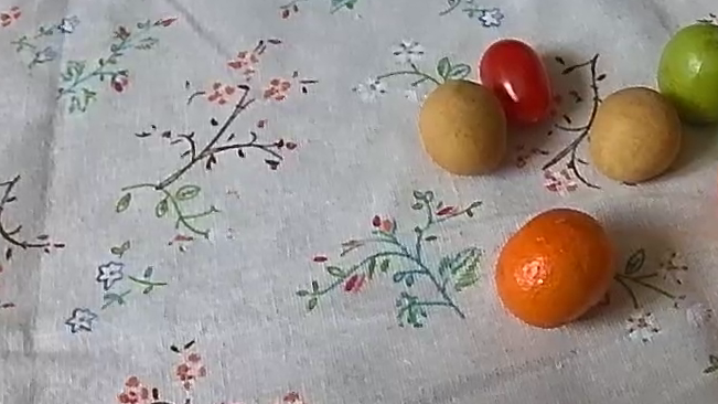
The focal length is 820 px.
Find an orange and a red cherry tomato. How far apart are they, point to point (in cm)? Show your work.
Orange: pixel (558, 261), depth ≈ 20.1 cm
Red cherry tomato: pixel (515, 72), depth ≈ 25.1 cm
Offset in the image plane ≈ 5.7 cm
Depth offset = 25.1 - 20.1 = 5.0 cm
Total distance = √(offset in the image plane² + depth offset²) = √(5.7² + 5.0²) = 7.6 cm
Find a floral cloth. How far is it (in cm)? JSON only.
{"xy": [184, 231], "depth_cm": 25.2}
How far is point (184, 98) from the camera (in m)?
0.28
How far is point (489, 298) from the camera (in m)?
0.23
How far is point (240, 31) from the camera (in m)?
0.29
